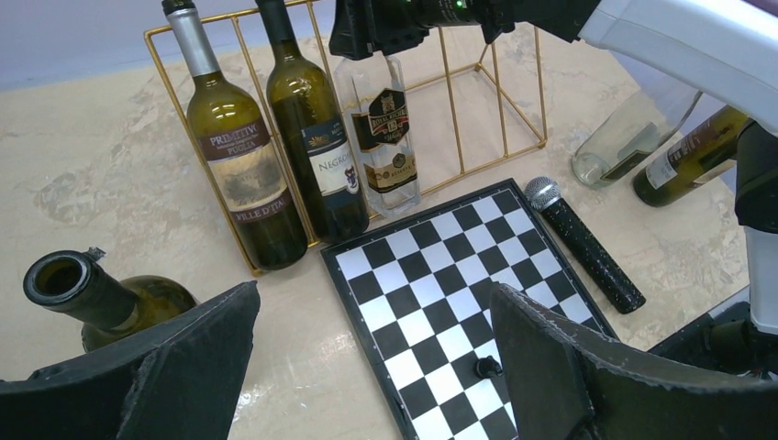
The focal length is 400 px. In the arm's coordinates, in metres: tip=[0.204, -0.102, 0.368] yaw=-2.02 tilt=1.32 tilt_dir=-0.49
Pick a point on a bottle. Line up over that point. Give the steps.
Bottle: at (225, 119)
Where the gripper would land: (337, 382)
Gap right in the image ≈ -0.132 m
Gap up in the image ≈ 0.222 m
Image right, in the arm's axes = (cos(yaw), sin(yaw)) = (cos(-2.02), sin(-2.02)) = (-0.434, -0.901)
Image up, in the arm's axes = (-sin(yaw), cos(yaw)) = (0.901, -0.434)
Move = gap right × image right + gap up × image up = -0.132 × (-0.434, -0.901) + 0.222 × (0.901, -0.434) = (0.257, 0.023) m
Goal = tip + move = (0.204, -0.102) + (0.257, 0.023) = (0.461, -0.079) m
Length of the move = √(0.257² + 0.023²) = 0.258 m
Lined up before moving (within 0.02 m)? 0.258 ≥ 0.02, so no
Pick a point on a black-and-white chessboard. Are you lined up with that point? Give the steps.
Black-and-white chessboard: at (416, 270)
Where the gripper would land: (337, 382)
Gap right in the image ≈ 0.093 m
Gap up in the image ≈ 0.137 m
Image right, in the arm's axes = (cos(yaw), sin(yaw)) = (cos(-2.02), sin(-2.02)) = (-0.434, -0.901)
Image up, in the arm's axes = (-sin(yaw), cos(yaw)) = (0.901, -0.434)
Move = gap right × image right + gap up × image up = 0.093 × (-0.434, -0.901) + 0.137 × (0.901, -0.434) = (0.083, -0.143) m
Goal = tip + move = (0.204, -0.102) + (0.083, -0.143) = (0.287, -0.245) m
Length of the move = √(0.083² + (-0.143)²) = 0.165 m
Lined up (within 0.02 m)? 0.165 ≥ 0.02, so no
